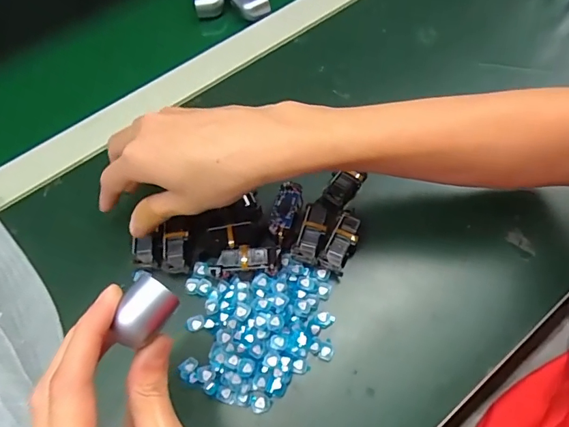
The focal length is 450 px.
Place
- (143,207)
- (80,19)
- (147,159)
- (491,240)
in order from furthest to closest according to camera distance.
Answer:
(80,19), (491,240), (143,207), (147,159)

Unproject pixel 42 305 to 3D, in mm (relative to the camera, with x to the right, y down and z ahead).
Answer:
(-183, 69, 343)

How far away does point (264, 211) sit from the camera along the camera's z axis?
14.35 inches

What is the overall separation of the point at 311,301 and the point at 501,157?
0.541 feet

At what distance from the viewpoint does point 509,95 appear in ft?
1.004

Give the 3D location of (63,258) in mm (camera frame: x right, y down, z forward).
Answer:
(-178, 36, 367)

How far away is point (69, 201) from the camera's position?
1.292ft

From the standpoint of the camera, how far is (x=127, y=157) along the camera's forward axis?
0.291 meters

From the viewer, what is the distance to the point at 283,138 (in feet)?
0.886

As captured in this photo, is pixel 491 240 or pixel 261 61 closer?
pixel 491 240

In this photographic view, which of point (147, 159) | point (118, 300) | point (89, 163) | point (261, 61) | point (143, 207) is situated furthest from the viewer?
point (261, 61)

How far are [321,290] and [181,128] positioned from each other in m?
0.158

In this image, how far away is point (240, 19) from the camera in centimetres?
51.1

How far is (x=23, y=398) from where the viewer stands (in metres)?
0.282

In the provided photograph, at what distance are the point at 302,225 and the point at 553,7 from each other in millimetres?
397

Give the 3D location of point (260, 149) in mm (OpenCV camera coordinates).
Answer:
(-14, -38, 269)

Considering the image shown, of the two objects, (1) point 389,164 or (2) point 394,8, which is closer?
(1) point 389,164

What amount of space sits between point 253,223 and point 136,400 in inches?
6.82

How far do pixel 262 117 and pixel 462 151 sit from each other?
0.424 feet

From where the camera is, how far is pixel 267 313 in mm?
330

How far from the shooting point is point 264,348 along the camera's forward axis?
32.0 centimetres

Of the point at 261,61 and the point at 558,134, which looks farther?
the point at 261,61

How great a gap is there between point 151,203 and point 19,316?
0.137 m
